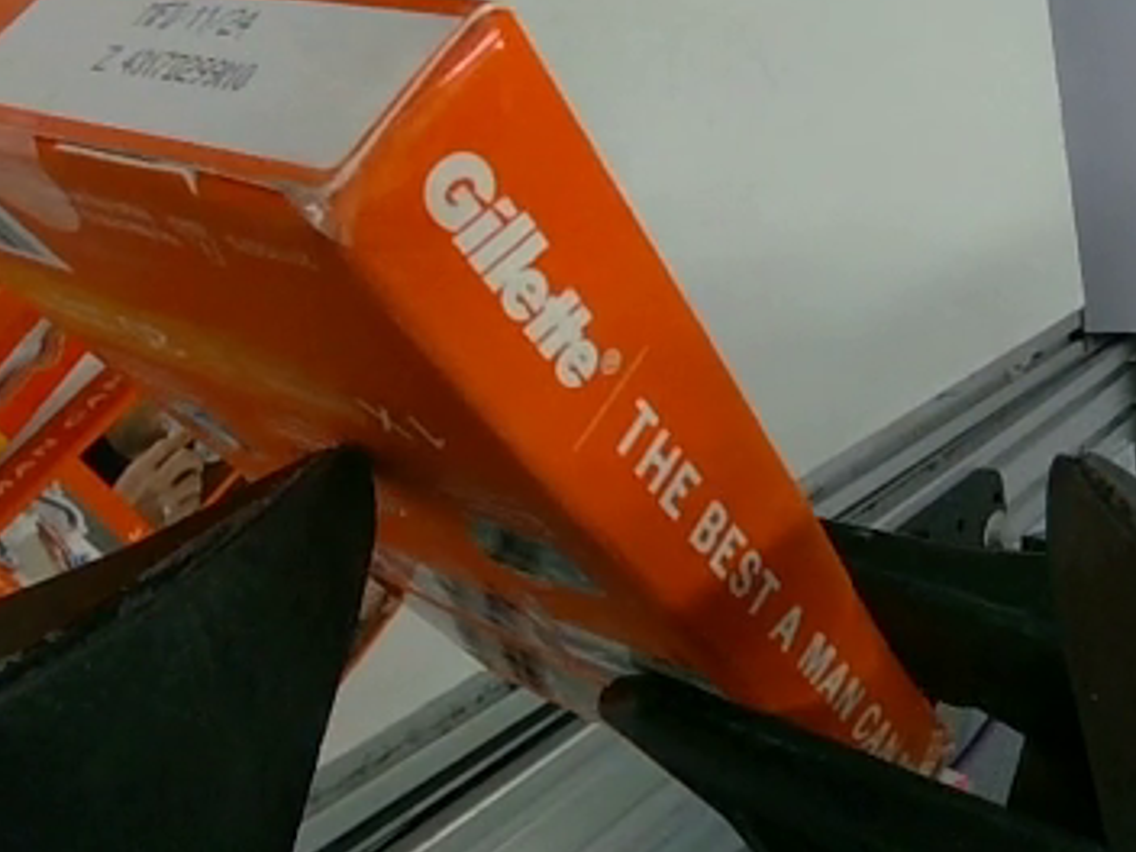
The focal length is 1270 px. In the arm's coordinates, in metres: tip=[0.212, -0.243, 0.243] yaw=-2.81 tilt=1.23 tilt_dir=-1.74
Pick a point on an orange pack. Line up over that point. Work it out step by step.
Orange pack: at (321, 204)
Spot straight below the gripper: (712, 470)
Offset right in the image ≈ -0.064 m
Offset up in the image ≈ 0.020 m
Image right, in the arm's axes = (cos(yaw), sin(yaw)) = (cos(-2.81), sin(-2.81)) = (-0.946, -0.326)
Image up, in the arm's axes = (-sin(yaw), cos(yaw)) = (0.326, -0.946)
Move = offset right × image right + offset up × image up = -0.064 × (-0.946, -0.326) + 0.020 × (0.326, -0.946) = (0.067, 0.002) m
Goal = tip + move = (0.212, -0.243) + (0.067, 0.002) = (0.279, -0.241) m
Length of the move = √(0.067² + 0.002²) = 0.067 m
Lined up already (within 0.02 m)? 0.067 ≥ 0.02, so no
